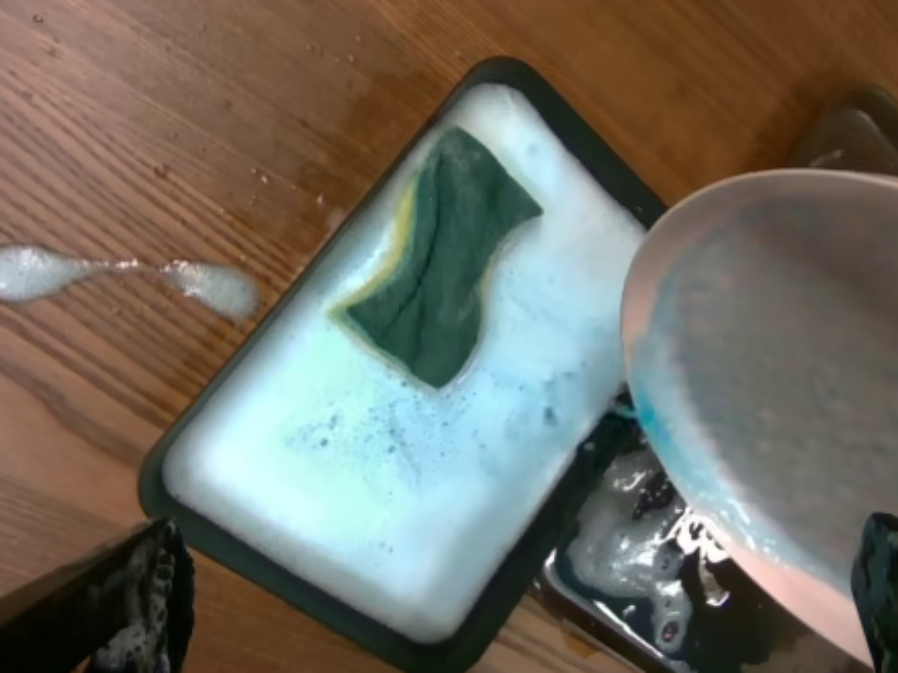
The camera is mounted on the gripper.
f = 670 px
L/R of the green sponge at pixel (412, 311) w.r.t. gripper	Left.
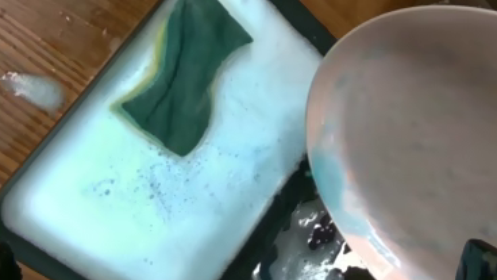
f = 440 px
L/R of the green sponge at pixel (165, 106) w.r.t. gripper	Left.
